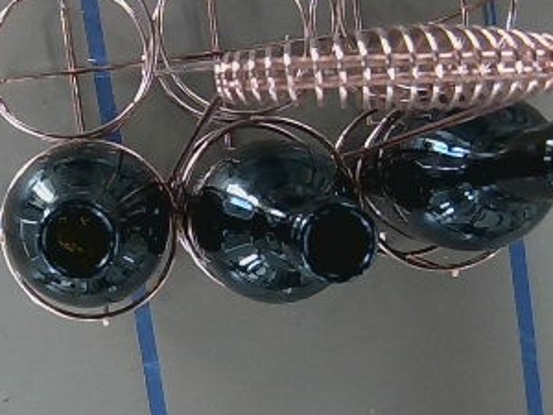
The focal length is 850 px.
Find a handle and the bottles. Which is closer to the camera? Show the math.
Handle: at (402, 71), depth ~ 19.8 cm
Bottles: at (281, 227), depth ~ 31.2 cm
Compare the depths: 19.8 < 31.2
Closer: handle
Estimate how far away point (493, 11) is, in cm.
52.2
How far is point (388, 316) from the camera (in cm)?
53.8
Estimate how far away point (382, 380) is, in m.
0.543
